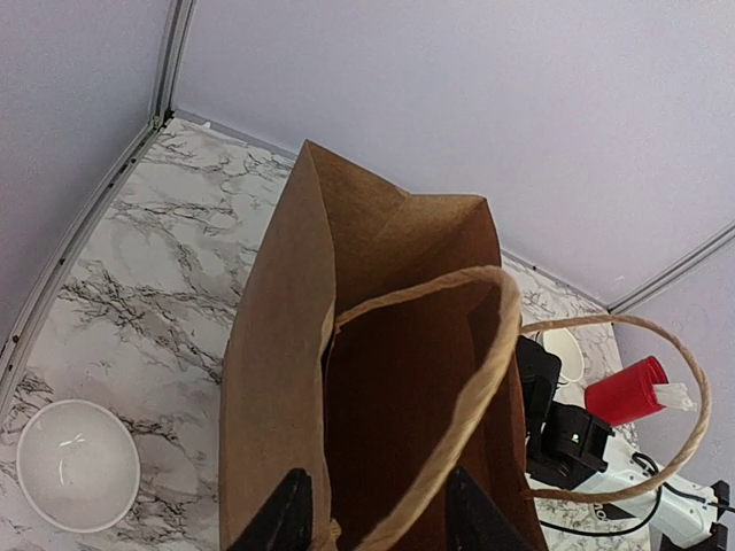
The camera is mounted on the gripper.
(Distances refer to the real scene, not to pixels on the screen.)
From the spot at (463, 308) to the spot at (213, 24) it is 554 mm.
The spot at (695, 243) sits 741 mm from the camera.
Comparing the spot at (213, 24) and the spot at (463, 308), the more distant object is the spot at (213, 24).
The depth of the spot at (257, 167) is 585 mm.
